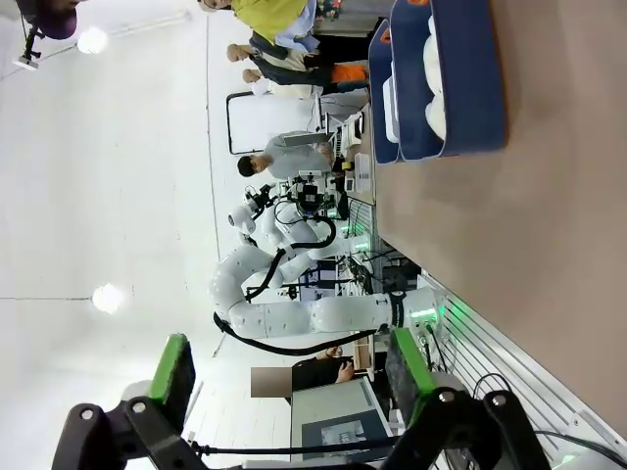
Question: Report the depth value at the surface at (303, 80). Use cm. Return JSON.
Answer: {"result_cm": 365}

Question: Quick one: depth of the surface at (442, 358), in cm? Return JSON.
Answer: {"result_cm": 101}

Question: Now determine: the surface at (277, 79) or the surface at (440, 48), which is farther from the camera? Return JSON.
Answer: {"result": "surface at (277, 79)"}

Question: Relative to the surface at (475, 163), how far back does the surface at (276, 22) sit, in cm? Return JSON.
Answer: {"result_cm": 156}

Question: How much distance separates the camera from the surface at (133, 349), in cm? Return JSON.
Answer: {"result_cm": 431}

